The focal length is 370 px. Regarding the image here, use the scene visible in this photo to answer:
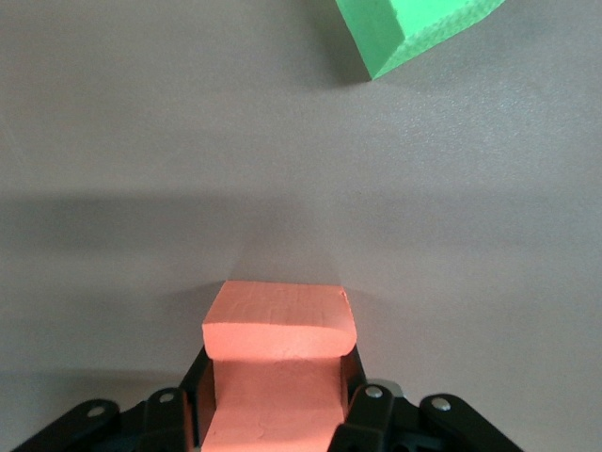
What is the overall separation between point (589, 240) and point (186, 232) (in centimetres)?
21.4

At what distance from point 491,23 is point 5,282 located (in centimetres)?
28.6

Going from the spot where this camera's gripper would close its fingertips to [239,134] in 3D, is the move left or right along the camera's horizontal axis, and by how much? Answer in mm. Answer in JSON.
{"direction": "left", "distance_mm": 21}

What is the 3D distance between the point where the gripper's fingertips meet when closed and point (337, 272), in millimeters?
56

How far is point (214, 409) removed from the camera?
5.55 inches

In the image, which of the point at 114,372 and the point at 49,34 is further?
the point at 114,372

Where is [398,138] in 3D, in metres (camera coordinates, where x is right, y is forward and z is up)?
(0.048, 0.183, 0.045)

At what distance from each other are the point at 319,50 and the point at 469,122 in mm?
83

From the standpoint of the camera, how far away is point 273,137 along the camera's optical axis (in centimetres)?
18.4

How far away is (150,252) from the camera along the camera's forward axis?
7.64 inches

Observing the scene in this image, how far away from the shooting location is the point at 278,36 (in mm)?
175

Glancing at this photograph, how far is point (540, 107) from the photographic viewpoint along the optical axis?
0.180 m

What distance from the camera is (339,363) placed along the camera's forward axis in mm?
140

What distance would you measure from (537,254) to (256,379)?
15.9 centimetres

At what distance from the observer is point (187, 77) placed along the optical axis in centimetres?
18.0

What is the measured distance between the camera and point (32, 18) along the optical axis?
176 mm

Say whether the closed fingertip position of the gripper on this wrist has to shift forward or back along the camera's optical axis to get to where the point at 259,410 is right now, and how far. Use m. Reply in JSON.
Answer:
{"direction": "back", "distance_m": 0.023}

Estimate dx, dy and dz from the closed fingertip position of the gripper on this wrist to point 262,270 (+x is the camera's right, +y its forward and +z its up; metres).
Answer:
(-0.011, 0.031, 0.037)

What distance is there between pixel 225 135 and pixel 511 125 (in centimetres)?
14.4

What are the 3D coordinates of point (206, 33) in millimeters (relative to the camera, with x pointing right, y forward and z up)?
(-47, 176, 95)

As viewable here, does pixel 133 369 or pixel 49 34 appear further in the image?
pixel 133 369

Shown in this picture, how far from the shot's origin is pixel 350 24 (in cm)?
16.8

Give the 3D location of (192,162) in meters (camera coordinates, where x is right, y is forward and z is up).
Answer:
(-0.057, 0.186, 0.033)

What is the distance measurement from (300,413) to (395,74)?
0.159 m
